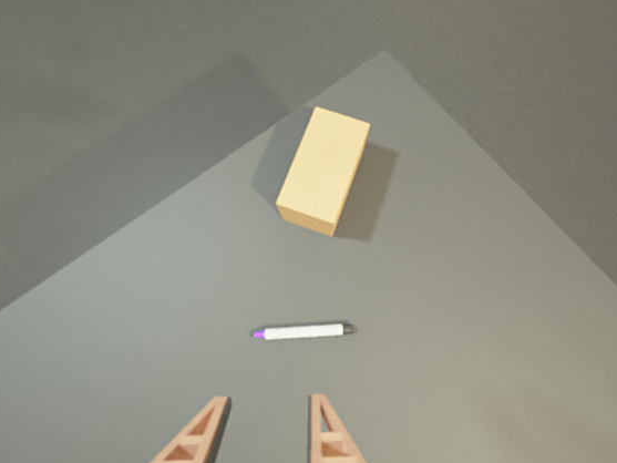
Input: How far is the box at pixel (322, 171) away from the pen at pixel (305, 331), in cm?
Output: 18.0cm
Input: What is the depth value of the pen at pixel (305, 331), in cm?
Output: 36.6cm
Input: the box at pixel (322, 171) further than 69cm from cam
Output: no
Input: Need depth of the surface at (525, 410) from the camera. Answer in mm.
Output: 348mm
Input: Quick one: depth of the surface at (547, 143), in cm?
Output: 136.8cm
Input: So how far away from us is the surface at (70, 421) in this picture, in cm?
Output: 36.5cm
